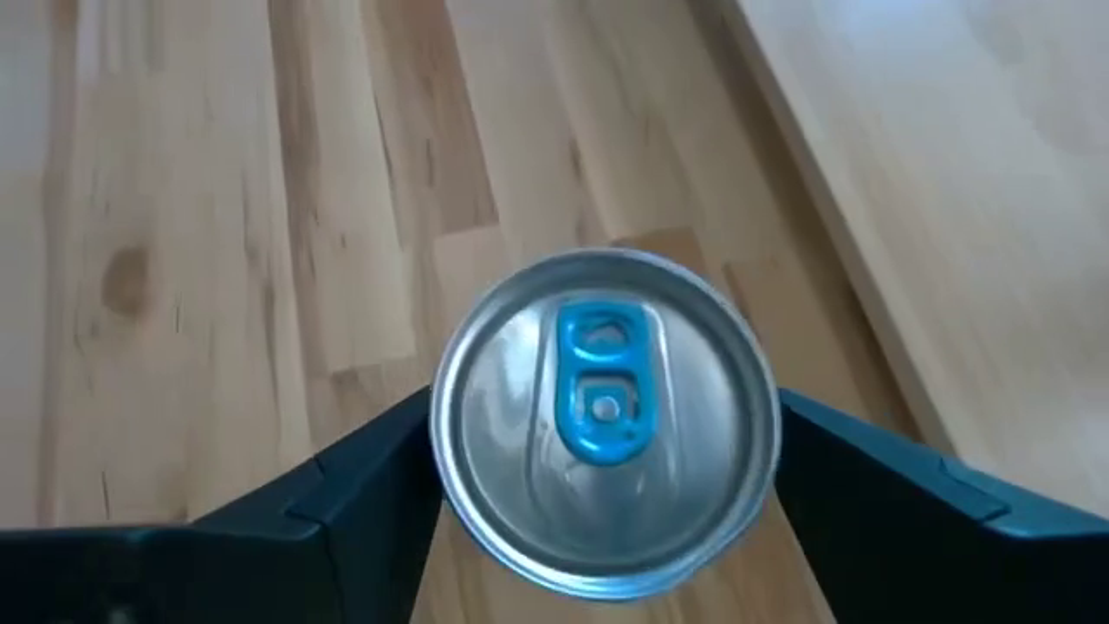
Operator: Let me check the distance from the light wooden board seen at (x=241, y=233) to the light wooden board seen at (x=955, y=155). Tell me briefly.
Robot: 29.3 cm
